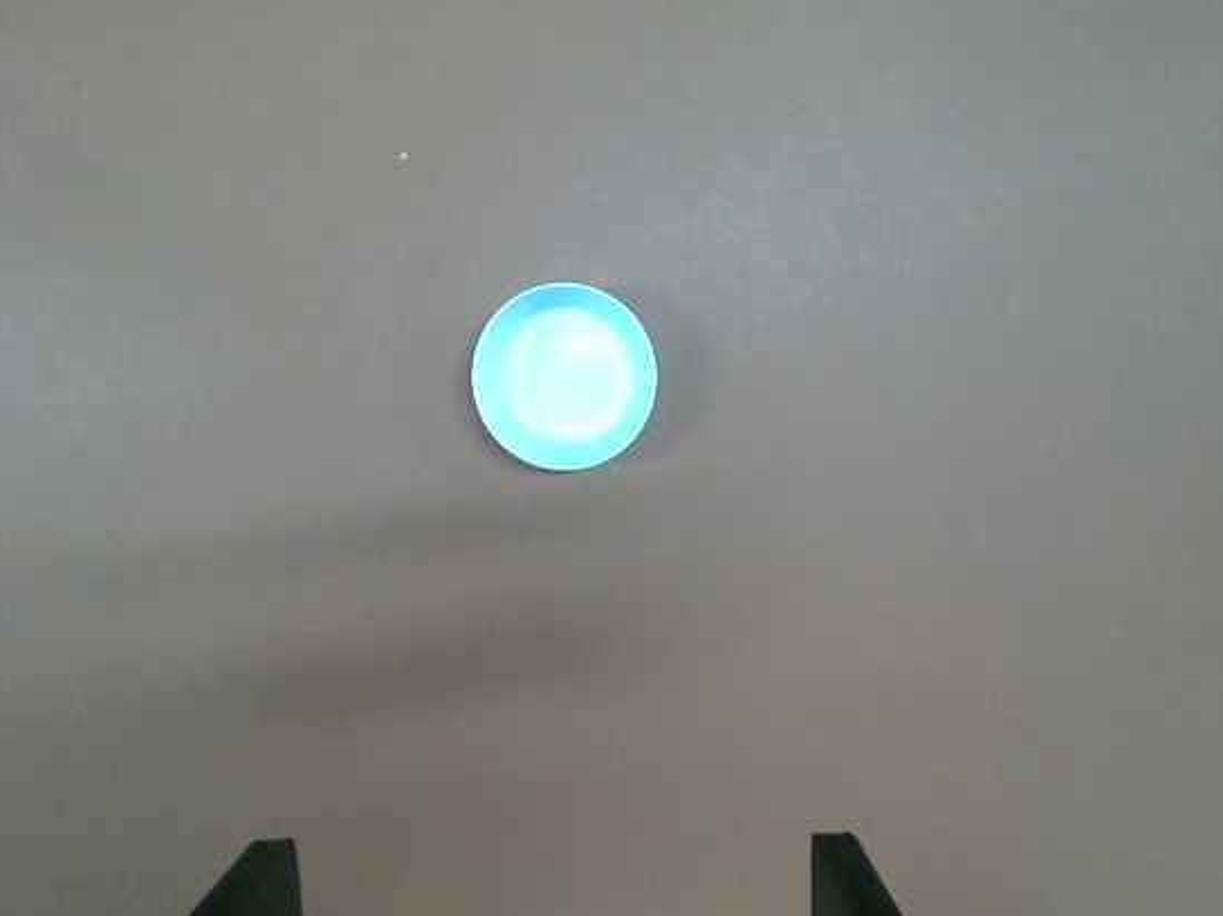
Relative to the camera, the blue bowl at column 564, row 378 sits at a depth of 600 mm.
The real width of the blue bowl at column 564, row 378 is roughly 126 mm.
